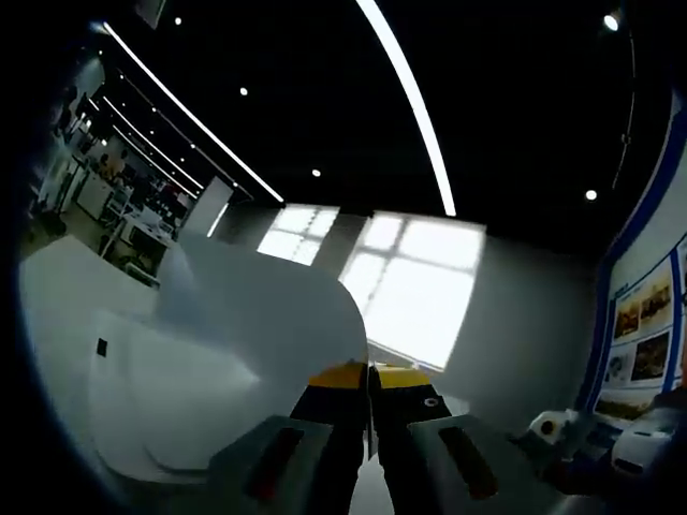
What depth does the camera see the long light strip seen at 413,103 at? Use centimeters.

134

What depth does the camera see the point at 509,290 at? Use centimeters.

215

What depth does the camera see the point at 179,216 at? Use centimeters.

428

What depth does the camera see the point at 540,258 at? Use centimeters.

211

